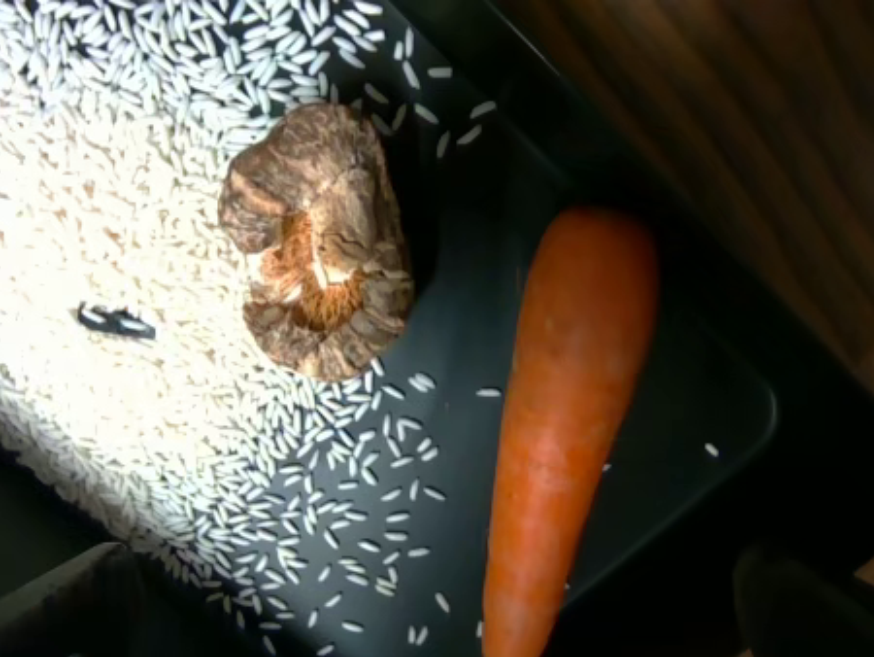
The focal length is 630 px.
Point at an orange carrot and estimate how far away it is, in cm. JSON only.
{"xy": [593, 284], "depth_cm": 13.4}
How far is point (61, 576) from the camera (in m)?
0.078
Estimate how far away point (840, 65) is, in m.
0.152
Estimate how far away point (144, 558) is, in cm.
19.7
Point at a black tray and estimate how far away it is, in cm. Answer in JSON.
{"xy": [748, 391], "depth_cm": 17.2}
